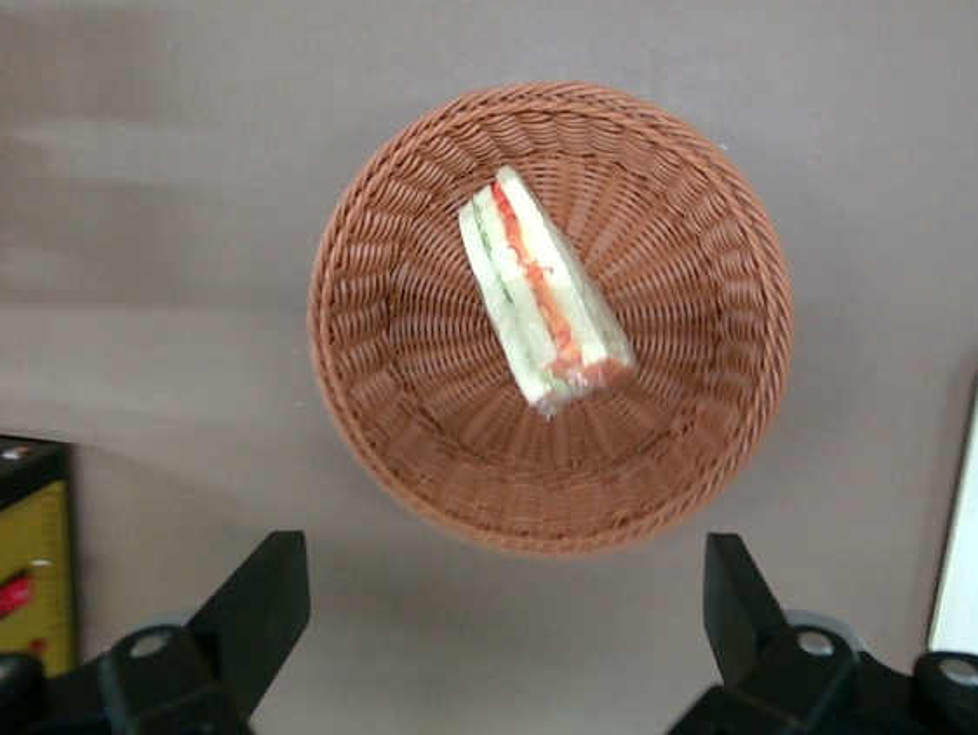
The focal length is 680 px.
- Which way should the camera pan to bring the basket @ (670, 230) to the centre of the view, left or right?
= right
- If each were laid down on its own shelf, which would need the longer shelf, the basket @ (670, 230) or the sandwich?
= the basket
